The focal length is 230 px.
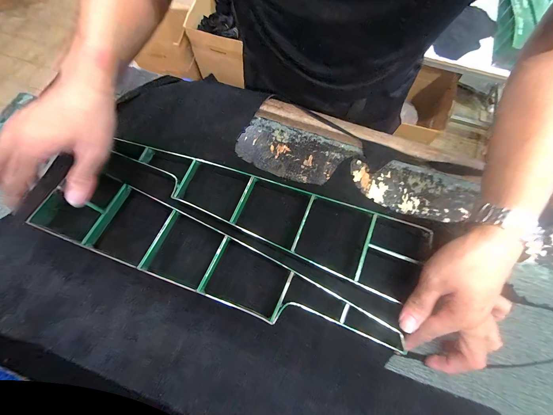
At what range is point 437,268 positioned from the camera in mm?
243

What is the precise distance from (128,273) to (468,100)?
2467mm

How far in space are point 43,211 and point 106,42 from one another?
0.233 m

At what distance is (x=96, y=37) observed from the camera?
0.255 metres

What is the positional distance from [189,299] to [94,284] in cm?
12.5

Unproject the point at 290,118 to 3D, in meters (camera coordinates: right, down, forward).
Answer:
(0.025, -0.155, 0.405)

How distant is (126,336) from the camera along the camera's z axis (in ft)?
0.945

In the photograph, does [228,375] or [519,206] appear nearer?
[519,206]

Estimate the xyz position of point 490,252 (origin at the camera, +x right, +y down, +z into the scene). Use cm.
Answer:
(20.8, 4.3, 22.5)

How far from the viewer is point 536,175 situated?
22.7cm

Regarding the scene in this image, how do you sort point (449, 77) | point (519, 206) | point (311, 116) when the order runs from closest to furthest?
1. point (519, 206)
2. point (311, 116)
3. point (449, 77)

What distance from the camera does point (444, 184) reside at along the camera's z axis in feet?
1.269

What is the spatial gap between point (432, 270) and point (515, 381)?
0.189 metres

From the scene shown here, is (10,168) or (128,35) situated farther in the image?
(128,35)

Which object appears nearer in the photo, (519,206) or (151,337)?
(519,206)

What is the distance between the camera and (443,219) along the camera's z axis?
367 millimetres

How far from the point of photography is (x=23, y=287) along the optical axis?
0.306m

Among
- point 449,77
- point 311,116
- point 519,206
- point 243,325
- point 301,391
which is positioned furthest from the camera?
point 449,77

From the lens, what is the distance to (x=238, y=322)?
31.5 centimetres

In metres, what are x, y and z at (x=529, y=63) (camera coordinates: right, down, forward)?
(0.281, -0.160, 0.258)

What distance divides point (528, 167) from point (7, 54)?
9.886 feet

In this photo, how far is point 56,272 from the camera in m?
0.315

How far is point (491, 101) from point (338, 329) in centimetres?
227.5
